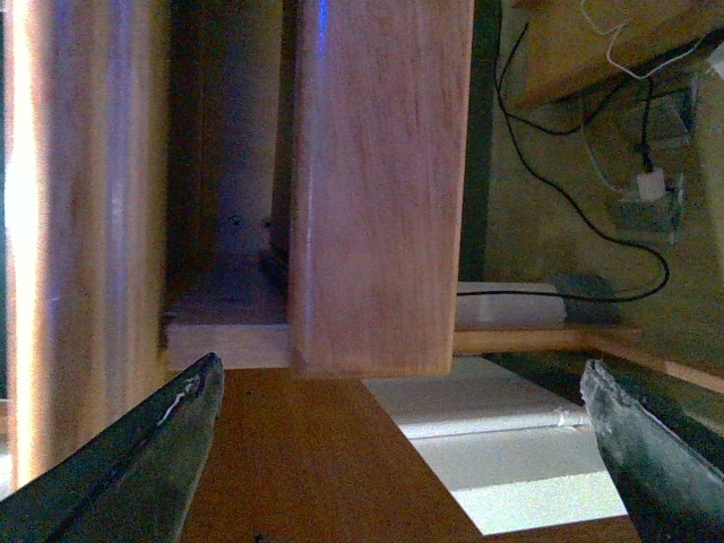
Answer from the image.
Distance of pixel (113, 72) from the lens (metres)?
0.094

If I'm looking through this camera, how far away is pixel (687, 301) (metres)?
0.724

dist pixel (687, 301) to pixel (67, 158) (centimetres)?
86.5

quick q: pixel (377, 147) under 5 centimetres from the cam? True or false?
false

